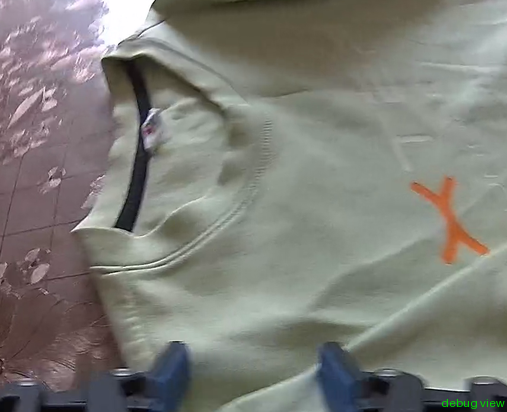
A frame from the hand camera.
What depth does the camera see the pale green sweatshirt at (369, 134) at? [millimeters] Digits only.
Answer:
243
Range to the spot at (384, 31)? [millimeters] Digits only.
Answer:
314
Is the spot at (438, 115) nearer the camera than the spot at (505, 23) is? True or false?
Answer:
true
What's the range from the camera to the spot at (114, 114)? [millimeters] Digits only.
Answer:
284
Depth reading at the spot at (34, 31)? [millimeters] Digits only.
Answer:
405
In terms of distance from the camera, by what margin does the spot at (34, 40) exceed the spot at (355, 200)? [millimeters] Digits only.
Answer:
175
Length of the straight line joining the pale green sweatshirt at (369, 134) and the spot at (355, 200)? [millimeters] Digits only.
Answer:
50
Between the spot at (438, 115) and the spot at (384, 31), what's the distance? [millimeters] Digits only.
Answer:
102
